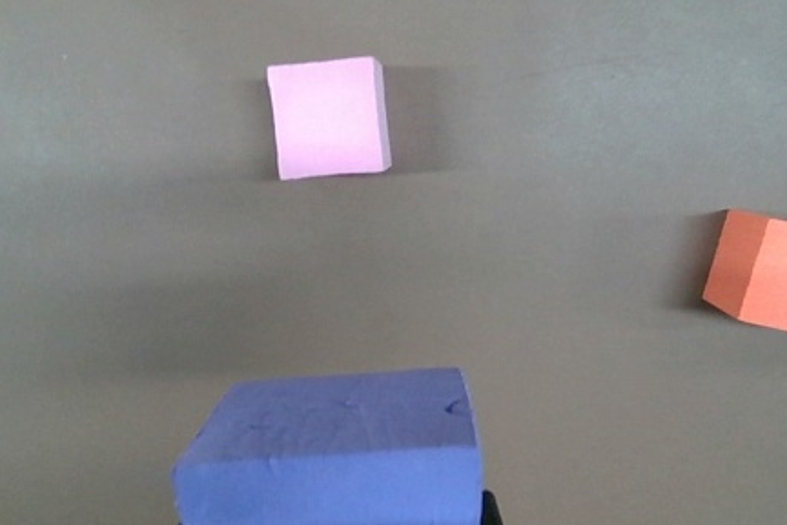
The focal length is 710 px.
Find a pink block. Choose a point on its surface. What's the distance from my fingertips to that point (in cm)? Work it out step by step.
Where the fingertips would meet: at (345, 520), depth ≈ 16.4 cm
Pink block: at (328, 104), depth ≈ 38.5 cm
Ahead = object depth - fingertip depth = 38.5 - 16.4 = 22.1 cm
Right of the fingertips ≈ -2.4 cm
Down from the fingertips ≈ -14.6 cm
Distance = √(ahead² + right² + down²) = √(22.1² + (-2.4)² + (-14.6)²) = 26.6 cm
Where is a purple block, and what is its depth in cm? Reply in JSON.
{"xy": [328, 489], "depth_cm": 12.5}
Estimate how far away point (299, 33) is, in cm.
43.9
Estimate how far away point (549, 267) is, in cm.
45.2
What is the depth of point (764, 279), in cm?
38.6
